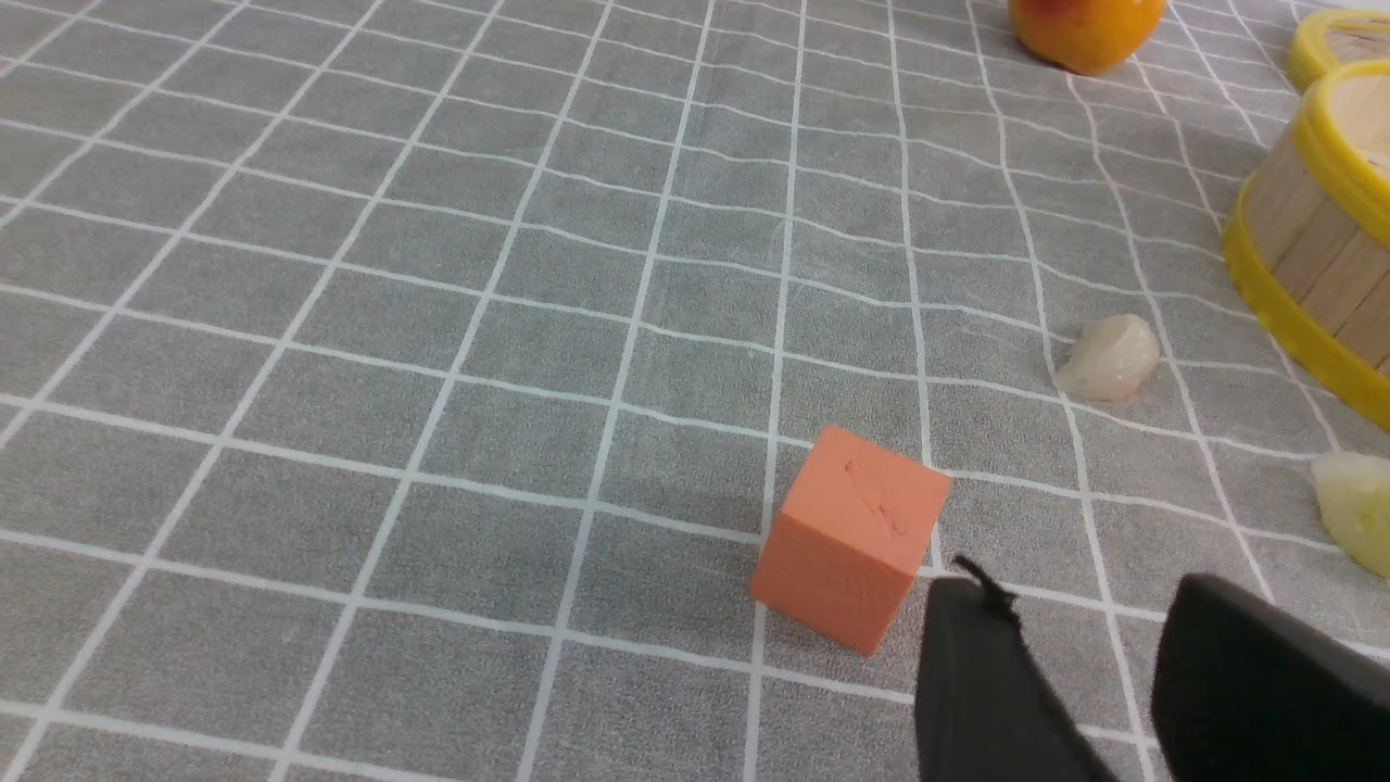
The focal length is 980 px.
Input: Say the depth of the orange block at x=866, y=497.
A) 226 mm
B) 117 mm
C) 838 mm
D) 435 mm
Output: A)
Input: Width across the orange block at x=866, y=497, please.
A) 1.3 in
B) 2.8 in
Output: A)
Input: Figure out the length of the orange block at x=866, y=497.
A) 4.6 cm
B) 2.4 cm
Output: A)
